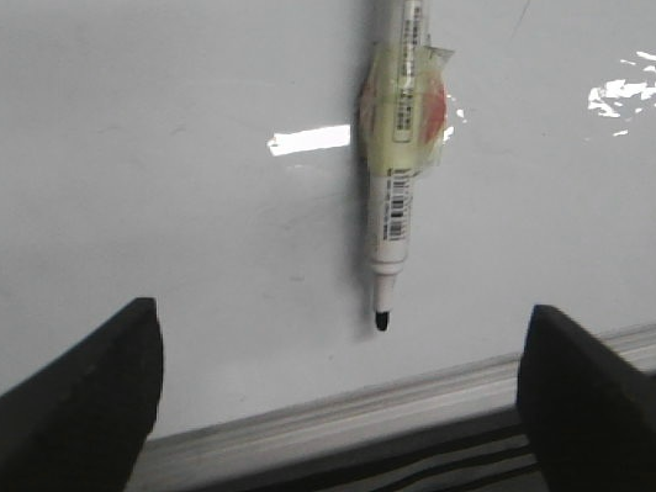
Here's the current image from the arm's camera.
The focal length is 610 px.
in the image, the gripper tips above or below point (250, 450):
above
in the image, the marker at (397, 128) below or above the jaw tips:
above
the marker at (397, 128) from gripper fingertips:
91 mm
